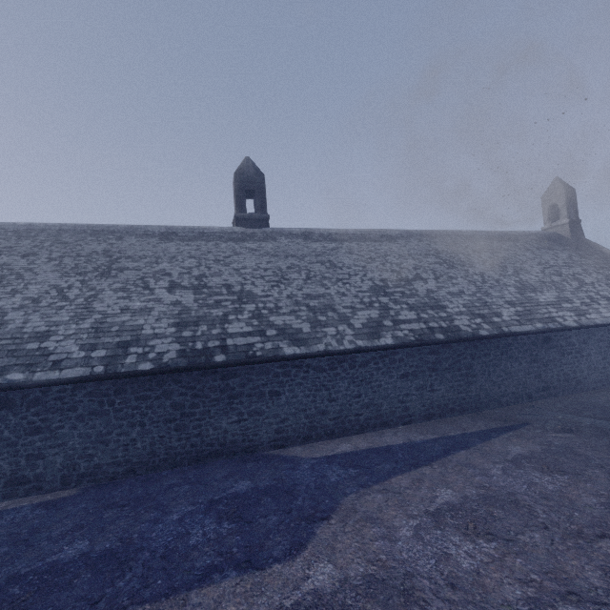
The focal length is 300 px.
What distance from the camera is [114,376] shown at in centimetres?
828

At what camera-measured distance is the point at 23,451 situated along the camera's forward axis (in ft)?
25.5

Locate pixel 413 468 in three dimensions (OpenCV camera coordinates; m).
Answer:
(2.77, 4.18, 7.80)

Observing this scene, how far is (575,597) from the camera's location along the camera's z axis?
4.11m

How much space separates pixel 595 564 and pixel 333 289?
10.1 m

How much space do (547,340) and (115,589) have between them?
1583 cm

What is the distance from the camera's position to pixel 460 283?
14656 millimetres

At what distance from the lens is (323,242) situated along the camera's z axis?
16.7 metres

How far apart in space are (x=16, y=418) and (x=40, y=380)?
3.69 feet

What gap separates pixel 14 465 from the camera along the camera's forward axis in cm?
771

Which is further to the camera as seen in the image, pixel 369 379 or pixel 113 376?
pixel 369 379

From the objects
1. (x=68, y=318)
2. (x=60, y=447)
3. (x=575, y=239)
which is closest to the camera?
(x=60, y=447)

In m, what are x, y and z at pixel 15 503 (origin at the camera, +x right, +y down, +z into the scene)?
(-7.07, 4.86, 7.45)

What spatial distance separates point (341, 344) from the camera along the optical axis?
10.3 meters

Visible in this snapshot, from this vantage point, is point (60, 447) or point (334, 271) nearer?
point (60, 447)

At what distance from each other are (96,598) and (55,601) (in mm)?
610

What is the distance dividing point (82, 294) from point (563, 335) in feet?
62.8

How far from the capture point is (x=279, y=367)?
9719 mm

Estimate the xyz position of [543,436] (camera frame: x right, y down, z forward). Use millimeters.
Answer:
(7168, 3934, 9156)

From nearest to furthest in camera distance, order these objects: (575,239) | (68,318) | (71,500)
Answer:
(71,500) < (68,318) < (575,239)

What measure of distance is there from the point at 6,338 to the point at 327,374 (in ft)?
31.0

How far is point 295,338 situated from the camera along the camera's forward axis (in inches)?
405

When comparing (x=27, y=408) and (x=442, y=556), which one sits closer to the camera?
(x=442, y=556)
